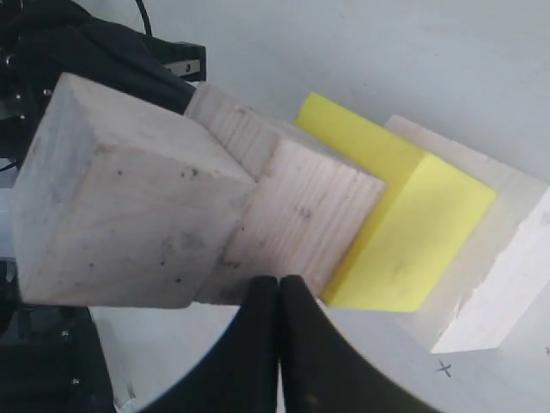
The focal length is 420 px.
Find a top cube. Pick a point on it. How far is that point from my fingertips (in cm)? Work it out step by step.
Where the fingertips would meet: at (279, 309), depth ≈ 12.0 cm
Top cube: at (120, 215), depth ≈ 8.7 cm
Forward = object depth - fingertip depth = 8.7 - 12.0 = -3.3 cm
Right of the fingertips ≈ -3.3 cm
Down from the fingertips ≈ -2.8 cm
Total distance = sqrt(forward^2 + right^2 + down^2) = sqrt((-3.3)^2 + (-3.3)^2 + (-2.8)^2) = 5.4 cm
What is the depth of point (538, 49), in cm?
24.6
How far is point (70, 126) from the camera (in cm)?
9.0
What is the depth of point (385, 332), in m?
0.273
